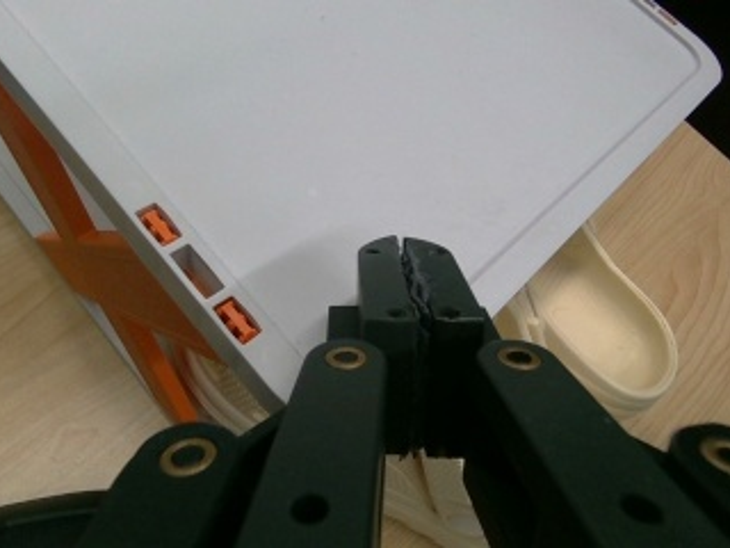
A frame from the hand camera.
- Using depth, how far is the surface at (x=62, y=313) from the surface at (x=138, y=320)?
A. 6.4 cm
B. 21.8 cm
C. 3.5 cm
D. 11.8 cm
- D
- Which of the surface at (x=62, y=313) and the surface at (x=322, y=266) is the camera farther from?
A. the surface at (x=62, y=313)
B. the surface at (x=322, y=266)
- A
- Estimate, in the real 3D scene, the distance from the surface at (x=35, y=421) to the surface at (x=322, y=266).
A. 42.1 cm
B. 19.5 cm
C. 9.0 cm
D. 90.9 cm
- B
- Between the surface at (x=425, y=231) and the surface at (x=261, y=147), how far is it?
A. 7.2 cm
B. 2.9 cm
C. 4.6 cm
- C
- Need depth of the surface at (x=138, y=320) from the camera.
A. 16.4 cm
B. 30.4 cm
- A
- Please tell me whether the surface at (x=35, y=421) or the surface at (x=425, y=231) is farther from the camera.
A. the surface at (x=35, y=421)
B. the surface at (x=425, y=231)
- A
